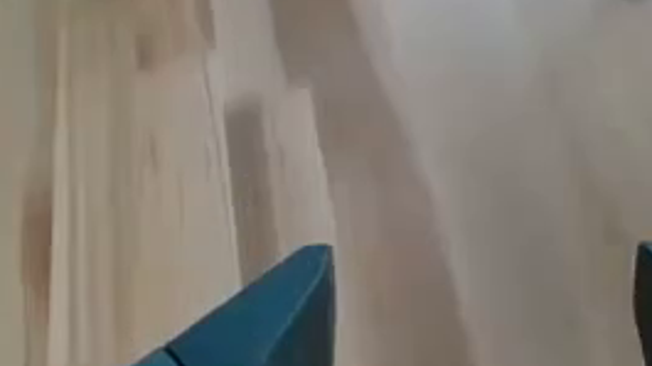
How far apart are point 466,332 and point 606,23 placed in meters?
0.163

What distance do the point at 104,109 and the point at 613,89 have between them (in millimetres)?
252

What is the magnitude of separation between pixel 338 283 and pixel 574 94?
0.443ft

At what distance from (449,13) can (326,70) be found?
0.067 m

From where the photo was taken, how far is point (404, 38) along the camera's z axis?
39.1 centimetres

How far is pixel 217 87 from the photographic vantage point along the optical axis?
407mm

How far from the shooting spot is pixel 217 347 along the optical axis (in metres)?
0.076

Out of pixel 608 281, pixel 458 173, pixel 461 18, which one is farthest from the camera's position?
pixel 461 18

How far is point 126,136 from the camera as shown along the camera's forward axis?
40.7 cm

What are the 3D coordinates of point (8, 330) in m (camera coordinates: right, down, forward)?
(-0.137, 0.064, 0.372)

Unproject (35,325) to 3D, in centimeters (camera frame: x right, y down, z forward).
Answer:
(-12.5, 6.2, 37.0)

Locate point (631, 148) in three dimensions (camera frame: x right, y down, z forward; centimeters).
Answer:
(13.2, -1.5, 33.0)

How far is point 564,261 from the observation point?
31.6cm

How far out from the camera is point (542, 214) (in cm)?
32.8

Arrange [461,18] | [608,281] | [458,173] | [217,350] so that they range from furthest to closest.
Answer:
[461,18]
[458,173]
[608,281]
[217,350]

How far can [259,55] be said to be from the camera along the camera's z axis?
16.13 inches

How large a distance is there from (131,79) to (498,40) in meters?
0.189

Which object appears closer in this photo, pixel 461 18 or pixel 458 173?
pixel 458 173

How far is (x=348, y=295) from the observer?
0.336 metres

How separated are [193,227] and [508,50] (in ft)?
0.549

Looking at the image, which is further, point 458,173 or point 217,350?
point 458,173

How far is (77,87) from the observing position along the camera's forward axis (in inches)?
17.00

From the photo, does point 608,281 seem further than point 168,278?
No
